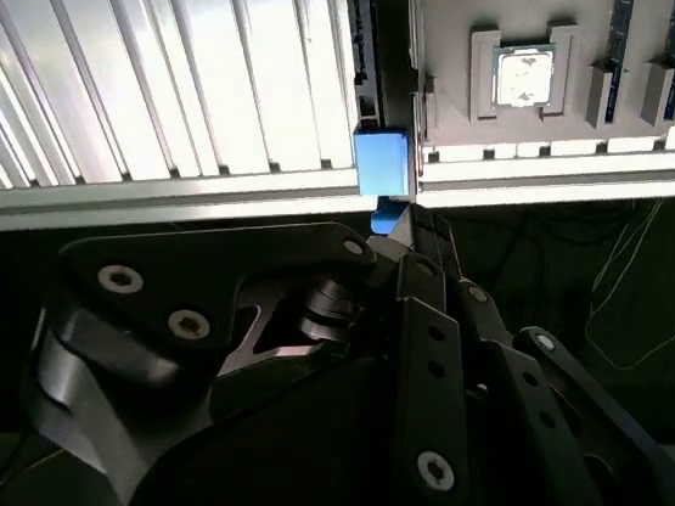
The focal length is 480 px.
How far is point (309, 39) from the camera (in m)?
0.314
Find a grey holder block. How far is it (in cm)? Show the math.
Location: (484, 40)
Opposite edges: (483, 120), (486, 30)
Span in the image = sqrt((486 - 483)^2 + (120 - 30)^2) = 90 px
Actual span: about 5.4 cm
Depth = focal length * actual span / span in the image = 480 * 5.4 / 90 = 28.8 cm
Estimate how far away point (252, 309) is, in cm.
9.7
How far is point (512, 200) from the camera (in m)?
0.369
